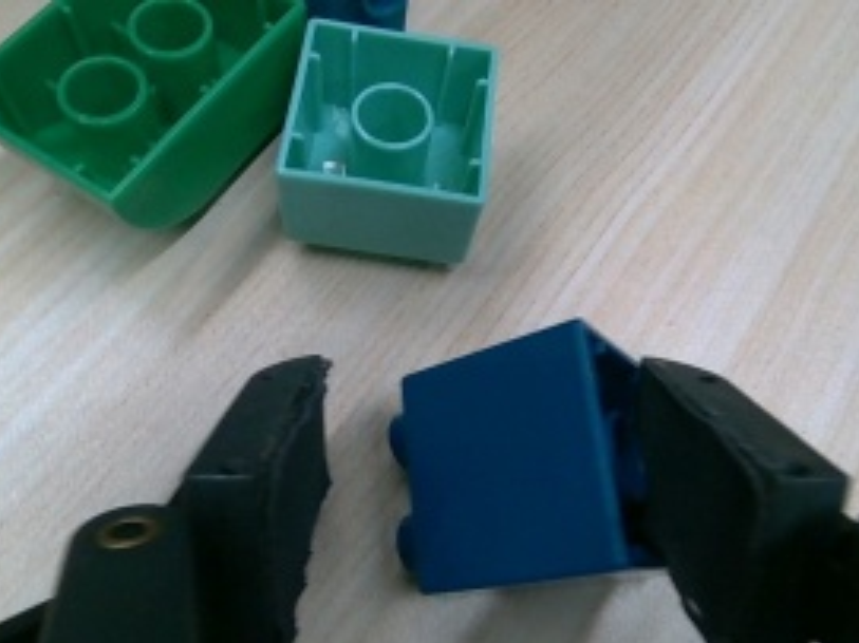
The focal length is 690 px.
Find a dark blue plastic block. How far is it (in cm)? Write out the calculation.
Position in the image: (502, 432)
Endpoints: (508, 343), (528, 579)
Apparent span = √((528 - 508)² + (579 - 343)²) = 237 px
Physical span ≈ 3.1 cm
Distance from the camera = focal length · physical span / apparent span = 690 · 3.1 / 237 = 9.0 cm
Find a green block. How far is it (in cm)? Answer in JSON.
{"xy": [134, 87], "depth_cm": 10.8}
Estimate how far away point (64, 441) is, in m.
0.108
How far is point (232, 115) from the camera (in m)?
0.110
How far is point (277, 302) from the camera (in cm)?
11.9
